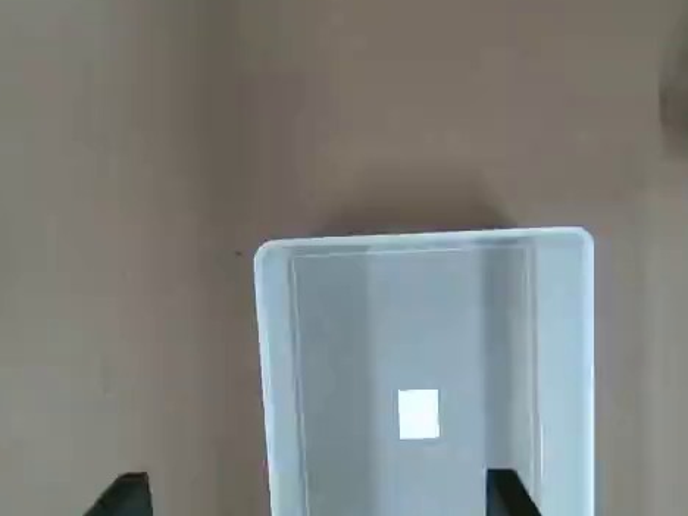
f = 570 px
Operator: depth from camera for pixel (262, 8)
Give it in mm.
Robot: 491 mm.
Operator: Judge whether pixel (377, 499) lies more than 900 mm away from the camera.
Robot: No.
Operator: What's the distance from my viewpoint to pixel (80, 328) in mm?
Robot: 510 mm.
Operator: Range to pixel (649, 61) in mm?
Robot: 486 mm.
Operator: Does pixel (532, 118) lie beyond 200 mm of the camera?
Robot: Yes.
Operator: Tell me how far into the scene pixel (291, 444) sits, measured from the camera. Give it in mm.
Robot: 484 mm.
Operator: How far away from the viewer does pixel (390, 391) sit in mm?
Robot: 505 mm.
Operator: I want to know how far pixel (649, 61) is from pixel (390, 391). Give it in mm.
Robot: 364 mm.
